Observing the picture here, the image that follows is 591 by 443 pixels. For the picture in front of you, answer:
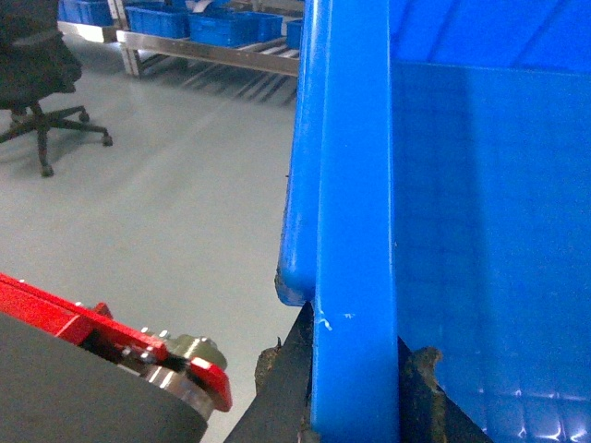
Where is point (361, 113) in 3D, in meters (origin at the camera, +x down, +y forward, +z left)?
(-0.025, 0.080, -0.012)

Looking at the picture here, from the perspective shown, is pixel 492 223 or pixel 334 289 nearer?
pixel 334 289

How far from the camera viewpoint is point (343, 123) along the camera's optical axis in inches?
3.11

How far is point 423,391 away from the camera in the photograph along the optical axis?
0.206 feet

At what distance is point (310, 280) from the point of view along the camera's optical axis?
0.246 feet

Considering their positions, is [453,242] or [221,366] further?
[221,366]

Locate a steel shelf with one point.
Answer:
(209, 51)

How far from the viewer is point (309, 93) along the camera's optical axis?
3.36 inches

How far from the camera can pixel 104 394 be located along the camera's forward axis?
13.36 inches

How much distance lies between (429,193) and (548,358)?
0.12 metres

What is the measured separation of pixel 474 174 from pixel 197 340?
1.050 ft

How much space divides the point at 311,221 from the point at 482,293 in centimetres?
17.8

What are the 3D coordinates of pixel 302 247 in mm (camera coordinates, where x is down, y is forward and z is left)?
(4, 77, 1)

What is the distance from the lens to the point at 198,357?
38.8cm

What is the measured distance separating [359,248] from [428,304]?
0.18 metres

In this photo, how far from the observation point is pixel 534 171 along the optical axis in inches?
9.95

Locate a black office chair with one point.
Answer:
(37, 83)

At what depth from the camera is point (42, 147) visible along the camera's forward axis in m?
1.53

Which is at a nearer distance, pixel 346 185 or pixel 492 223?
pixel 346 185
